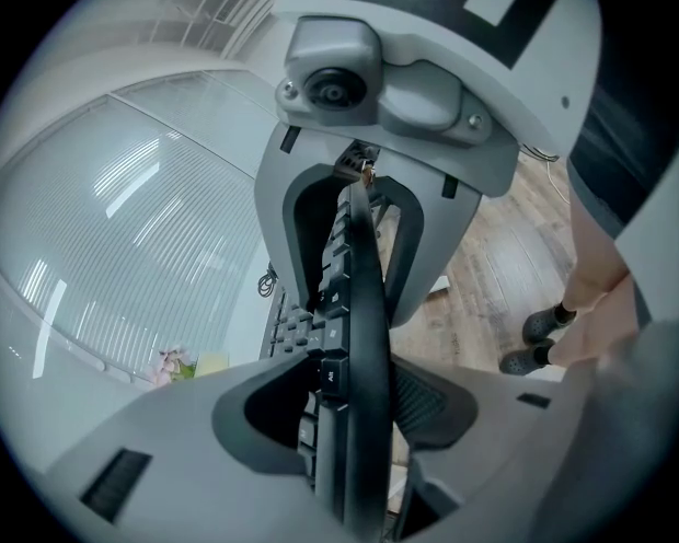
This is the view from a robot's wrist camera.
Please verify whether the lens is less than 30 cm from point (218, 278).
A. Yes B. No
B
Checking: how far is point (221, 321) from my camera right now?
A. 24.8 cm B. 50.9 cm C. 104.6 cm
B
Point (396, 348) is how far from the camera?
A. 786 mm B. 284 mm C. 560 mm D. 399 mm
A
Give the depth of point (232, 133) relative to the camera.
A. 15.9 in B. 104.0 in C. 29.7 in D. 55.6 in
C
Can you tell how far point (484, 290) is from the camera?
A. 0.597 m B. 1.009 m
A
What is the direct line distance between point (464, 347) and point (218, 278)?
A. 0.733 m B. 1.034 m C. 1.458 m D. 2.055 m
B
